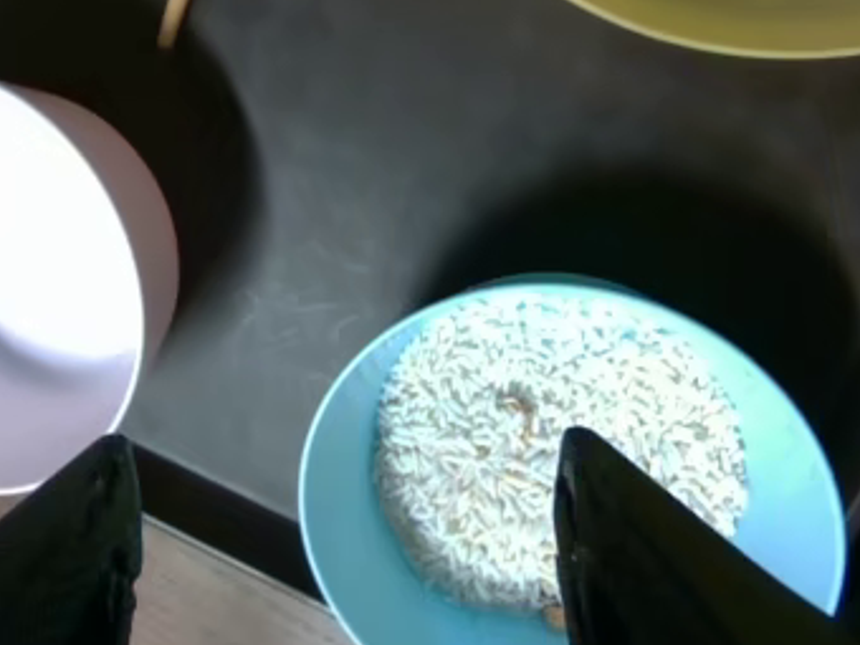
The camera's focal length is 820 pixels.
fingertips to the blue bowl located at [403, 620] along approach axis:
3.2 inches
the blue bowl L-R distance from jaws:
0.7 inches right
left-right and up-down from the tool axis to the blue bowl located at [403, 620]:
0.7 inches right and 4.7 inches down
